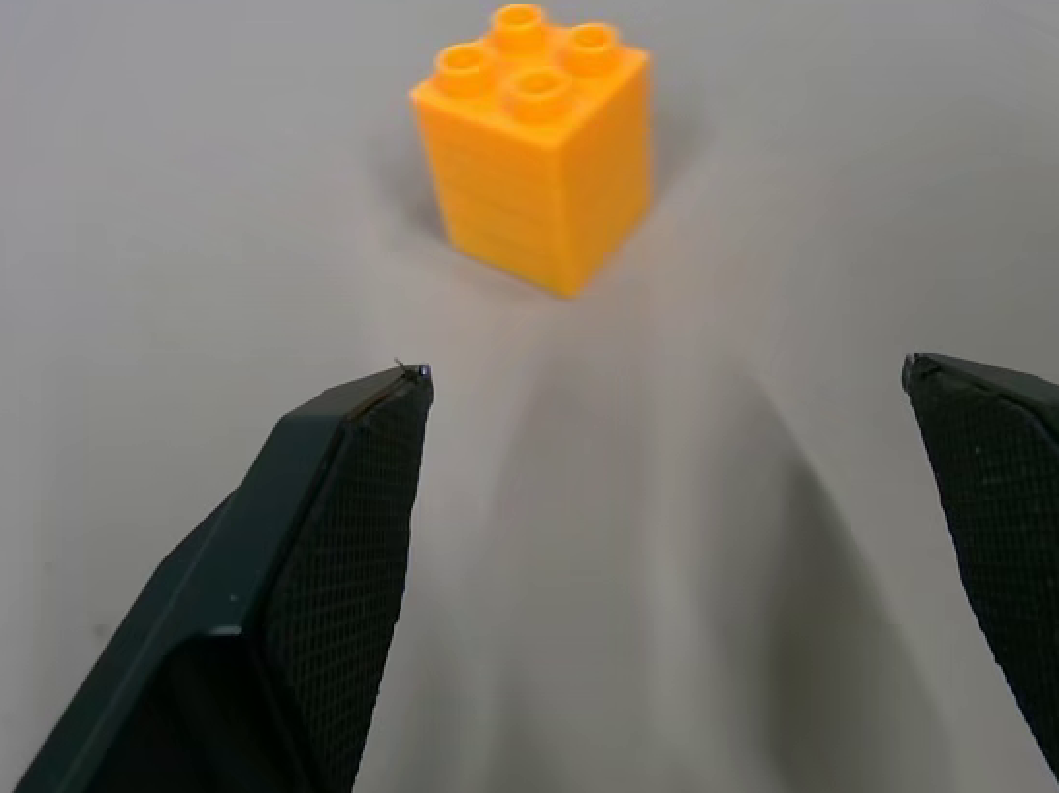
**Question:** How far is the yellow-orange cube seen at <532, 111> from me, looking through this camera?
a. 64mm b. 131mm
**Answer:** b. 131mm

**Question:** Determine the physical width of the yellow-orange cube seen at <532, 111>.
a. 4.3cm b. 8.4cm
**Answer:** a. 4.3cm

